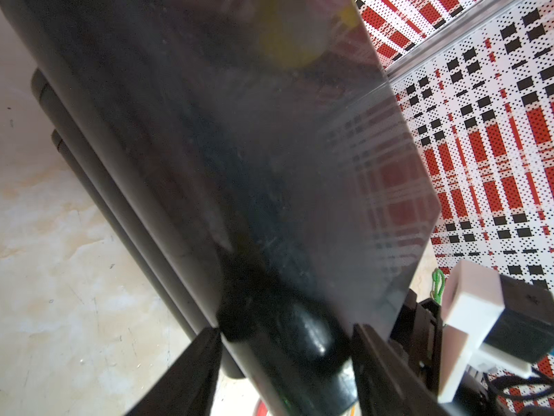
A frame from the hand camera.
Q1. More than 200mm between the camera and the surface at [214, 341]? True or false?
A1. False.

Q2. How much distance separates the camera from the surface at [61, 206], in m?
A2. 0.193m.

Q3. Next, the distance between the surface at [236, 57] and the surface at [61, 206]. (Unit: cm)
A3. Around 19.2cm, point to point.

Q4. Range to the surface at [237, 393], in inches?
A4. 9.6in, roughly.

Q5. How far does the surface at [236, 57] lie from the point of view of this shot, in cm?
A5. Roughly 9.8cm from the viewpoint.

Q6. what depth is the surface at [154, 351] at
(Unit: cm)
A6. 21.1cm.

